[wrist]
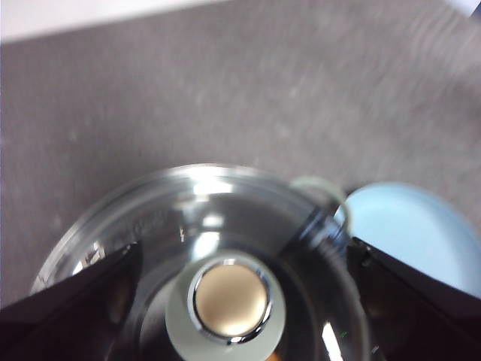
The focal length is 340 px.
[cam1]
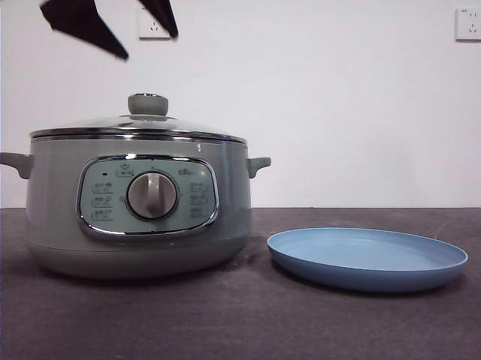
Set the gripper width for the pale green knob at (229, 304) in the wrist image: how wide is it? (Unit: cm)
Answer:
3.8
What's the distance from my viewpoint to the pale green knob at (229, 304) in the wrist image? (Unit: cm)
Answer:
18.5
